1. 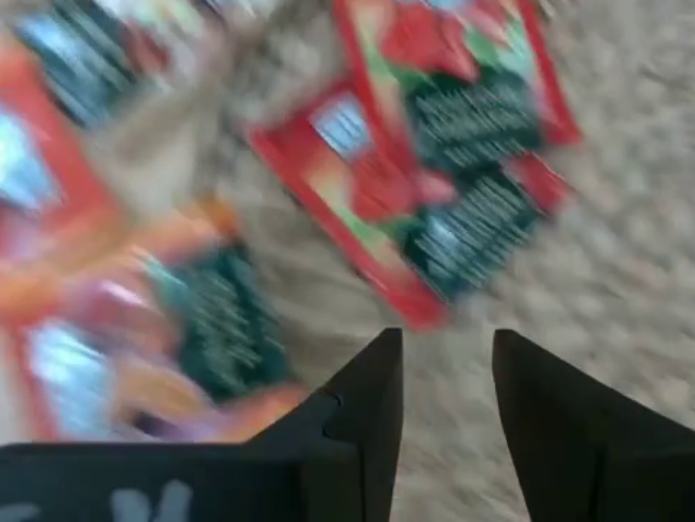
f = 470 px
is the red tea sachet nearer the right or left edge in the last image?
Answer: right
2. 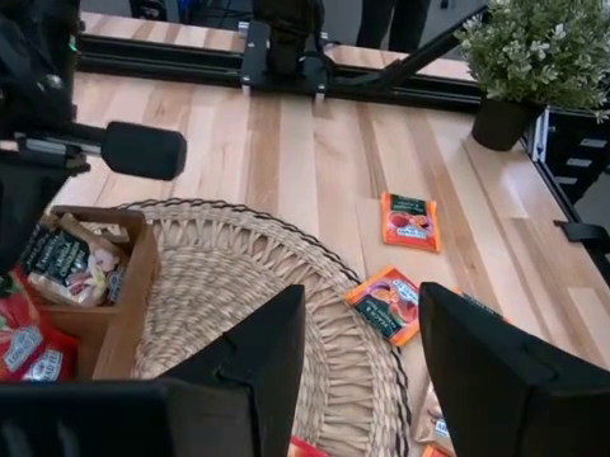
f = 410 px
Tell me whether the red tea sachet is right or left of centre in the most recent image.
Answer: right
